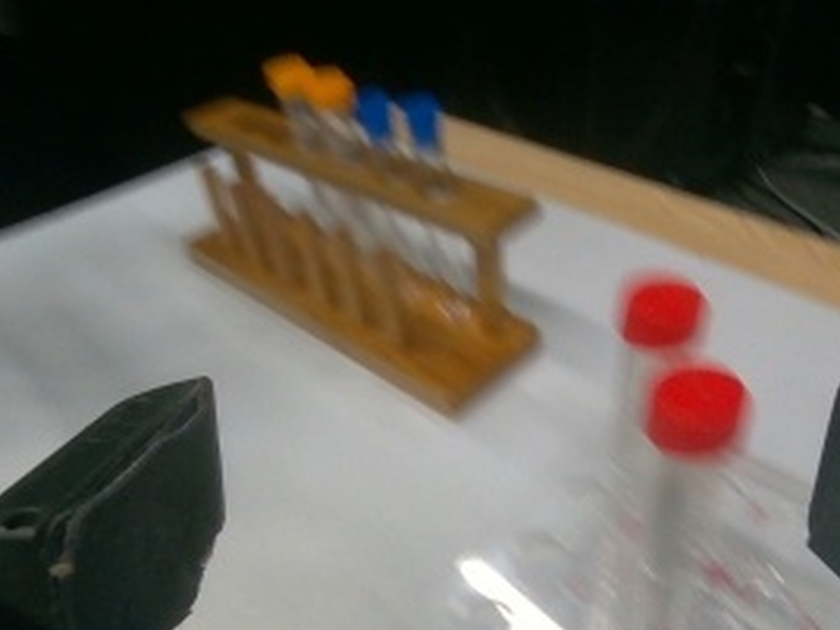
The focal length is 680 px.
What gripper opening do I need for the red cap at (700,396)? Probably around 1.8 cm.
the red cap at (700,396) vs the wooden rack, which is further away I'd go with the wooden rack.
